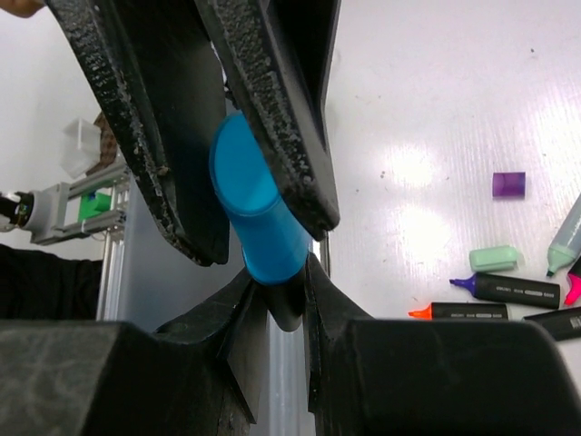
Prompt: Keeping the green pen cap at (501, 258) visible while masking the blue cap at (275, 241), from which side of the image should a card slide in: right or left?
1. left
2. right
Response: 1. left

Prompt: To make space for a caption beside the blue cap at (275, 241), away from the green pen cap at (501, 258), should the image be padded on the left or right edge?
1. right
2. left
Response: 2. left

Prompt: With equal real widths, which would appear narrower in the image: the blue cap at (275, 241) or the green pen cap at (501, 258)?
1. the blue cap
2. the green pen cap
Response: 2. the green pen cap

